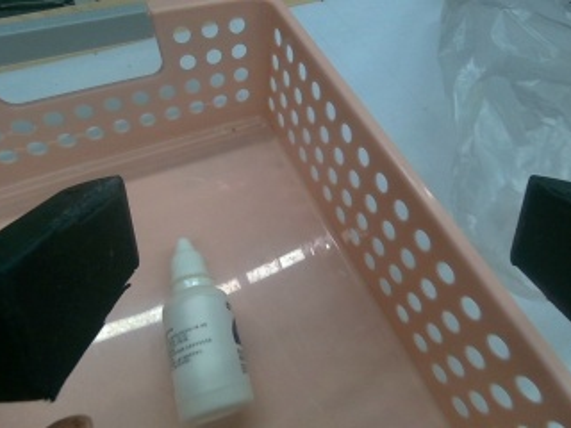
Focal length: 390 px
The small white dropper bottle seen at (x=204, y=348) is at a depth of 16 centimetres.
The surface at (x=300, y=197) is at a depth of 23 centimetres.
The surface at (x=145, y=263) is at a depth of 21 centimetres.
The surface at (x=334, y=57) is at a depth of 31 centimetres.
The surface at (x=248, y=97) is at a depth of 25 centimetres.
